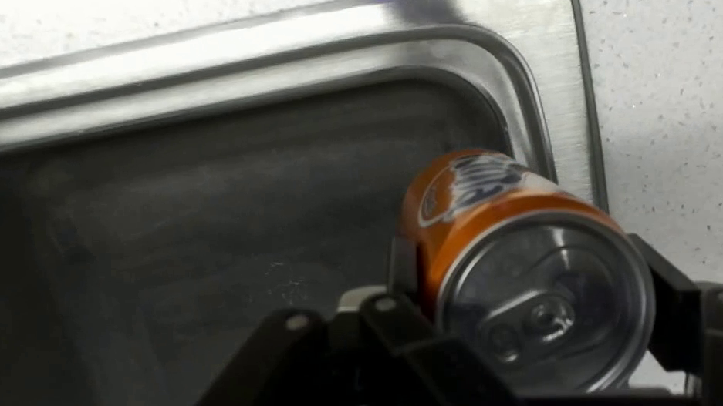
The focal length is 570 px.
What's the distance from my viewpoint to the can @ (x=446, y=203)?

It's 0.165 metres away.

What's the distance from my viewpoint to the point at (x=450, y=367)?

It's 0.093 metres away.

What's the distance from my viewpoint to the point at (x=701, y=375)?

It's 0.086 metres away.

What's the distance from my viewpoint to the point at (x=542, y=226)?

It's 0.139 metres away.

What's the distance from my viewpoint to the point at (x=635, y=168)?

It's 0.316 metres away.

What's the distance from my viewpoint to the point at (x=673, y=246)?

It's 0.326 metres away.

